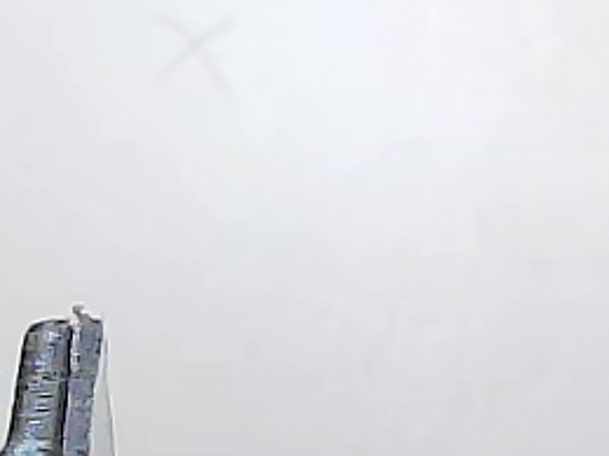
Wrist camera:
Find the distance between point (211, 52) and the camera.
~334 mm
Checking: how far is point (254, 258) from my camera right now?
~322 mm
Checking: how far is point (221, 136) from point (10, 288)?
~53 mm
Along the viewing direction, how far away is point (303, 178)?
~329 mm
